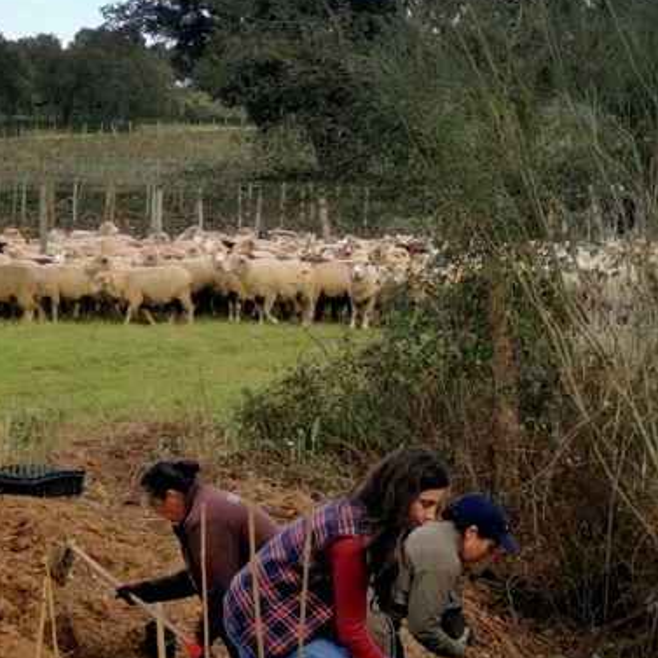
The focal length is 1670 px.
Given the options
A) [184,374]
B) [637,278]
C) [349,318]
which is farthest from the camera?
[349,318]

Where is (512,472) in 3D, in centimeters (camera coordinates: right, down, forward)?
(114, 89, 1056)

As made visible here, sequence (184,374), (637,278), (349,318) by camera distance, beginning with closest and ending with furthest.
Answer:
(637,278) → (184,374) → (349,318)

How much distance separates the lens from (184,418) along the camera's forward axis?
13458 mm

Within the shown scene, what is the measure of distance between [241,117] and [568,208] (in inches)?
2010

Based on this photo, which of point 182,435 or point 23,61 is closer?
point 182,435

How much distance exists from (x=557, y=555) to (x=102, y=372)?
9461 mm

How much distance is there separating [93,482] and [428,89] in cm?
354

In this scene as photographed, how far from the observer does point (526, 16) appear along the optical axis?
1063 centimetres

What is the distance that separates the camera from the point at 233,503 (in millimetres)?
7145

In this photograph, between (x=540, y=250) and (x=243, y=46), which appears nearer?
(x=540, y=250)

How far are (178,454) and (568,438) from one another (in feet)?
11.0

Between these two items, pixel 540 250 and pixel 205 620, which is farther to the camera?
pixel 540 250

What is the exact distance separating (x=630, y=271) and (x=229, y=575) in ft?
12.6

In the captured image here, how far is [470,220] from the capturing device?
10.3 m

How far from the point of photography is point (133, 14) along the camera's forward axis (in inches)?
1025

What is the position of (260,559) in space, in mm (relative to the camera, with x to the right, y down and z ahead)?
(-255, 858, 6284)

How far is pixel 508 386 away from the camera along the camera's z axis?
1074 centimetres

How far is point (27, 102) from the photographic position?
236ft

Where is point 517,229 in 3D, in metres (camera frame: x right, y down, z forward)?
(1.14, -0.61, 10.20)

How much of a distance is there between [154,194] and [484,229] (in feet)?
90.6

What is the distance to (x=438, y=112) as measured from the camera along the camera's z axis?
1030 cm

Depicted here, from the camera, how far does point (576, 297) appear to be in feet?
33.0
